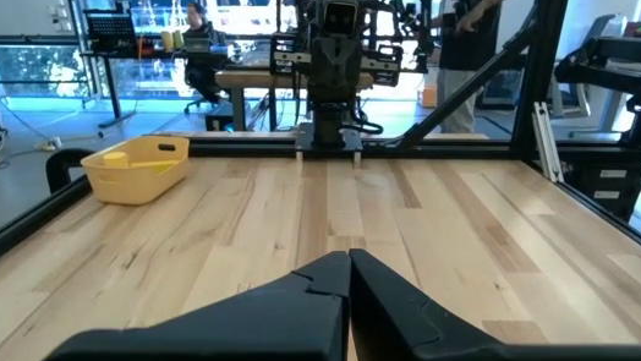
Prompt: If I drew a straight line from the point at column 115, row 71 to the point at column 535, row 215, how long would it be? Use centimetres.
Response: 489.2 centimetres

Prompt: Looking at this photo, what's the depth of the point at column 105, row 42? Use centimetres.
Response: 400.9 centimetres

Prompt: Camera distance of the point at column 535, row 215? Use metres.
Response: 0.535 metres

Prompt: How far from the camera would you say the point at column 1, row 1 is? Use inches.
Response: 161.7 inches

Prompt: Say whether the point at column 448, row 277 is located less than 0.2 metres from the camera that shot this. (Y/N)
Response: N

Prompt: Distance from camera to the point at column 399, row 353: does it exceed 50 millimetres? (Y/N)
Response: Y

